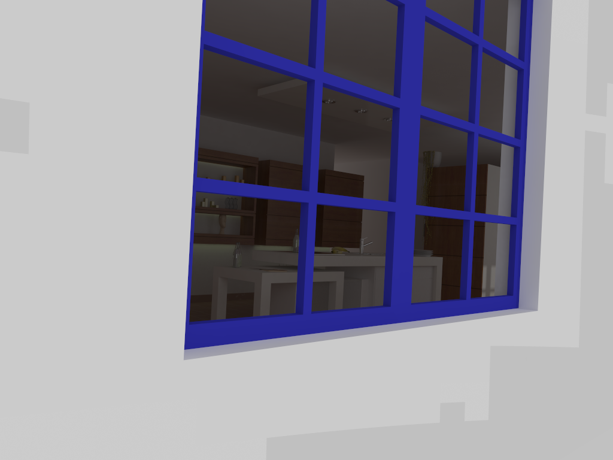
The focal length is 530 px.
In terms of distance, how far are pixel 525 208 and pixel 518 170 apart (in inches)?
6.8

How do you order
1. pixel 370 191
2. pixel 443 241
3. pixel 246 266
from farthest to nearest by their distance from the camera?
pixel 370 191 > pixel 443 241 > pixel 246 266

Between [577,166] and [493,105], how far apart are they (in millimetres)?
3559

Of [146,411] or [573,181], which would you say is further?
[573,181]

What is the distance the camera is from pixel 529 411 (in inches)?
88.2

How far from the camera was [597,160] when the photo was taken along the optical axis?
269 centimetres

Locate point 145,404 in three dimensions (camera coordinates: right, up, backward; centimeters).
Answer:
(-32, -35, -106)

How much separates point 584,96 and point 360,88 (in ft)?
5.04

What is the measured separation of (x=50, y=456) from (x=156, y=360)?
242mm

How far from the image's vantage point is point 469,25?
3.70m

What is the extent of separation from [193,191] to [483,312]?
1382mm

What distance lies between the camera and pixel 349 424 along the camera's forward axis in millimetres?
1471

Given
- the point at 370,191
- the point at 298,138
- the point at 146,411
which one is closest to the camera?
the point at 146,411

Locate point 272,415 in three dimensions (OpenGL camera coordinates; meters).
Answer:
(-0.08, -0.45, -1.28)

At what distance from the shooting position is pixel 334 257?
4970 mm

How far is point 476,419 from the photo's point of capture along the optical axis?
194cm

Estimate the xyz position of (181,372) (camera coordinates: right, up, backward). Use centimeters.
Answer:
(-26, -30, -111)

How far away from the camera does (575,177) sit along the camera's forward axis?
2504mm

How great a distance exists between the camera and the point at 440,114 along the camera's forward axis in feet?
6.15

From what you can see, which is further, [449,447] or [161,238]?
[449,447]

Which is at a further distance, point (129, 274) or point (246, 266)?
point (246, 266)

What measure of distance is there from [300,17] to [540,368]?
2735 millimetres

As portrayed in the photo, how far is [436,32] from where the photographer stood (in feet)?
12.6
